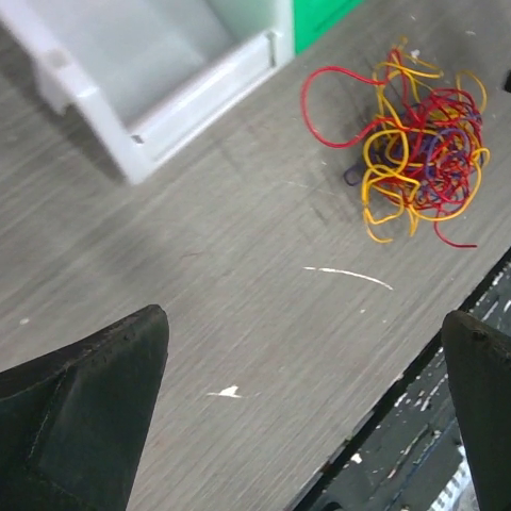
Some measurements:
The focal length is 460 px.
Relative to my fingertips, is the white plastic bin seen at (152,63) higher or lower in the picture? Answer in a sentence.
The white plastic bin seen at (152,63) is higher in the picture.
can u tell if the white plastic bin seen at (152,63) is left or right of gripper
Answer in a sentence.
With the gripper as reference, the white plastic bin seen at (152,63) sits to the left.
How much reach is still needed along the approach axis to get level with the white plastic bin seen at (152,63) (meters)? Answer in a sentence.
To be level with the white plastic bin seen at (152,63), the gripper must still advance 0.170 m.
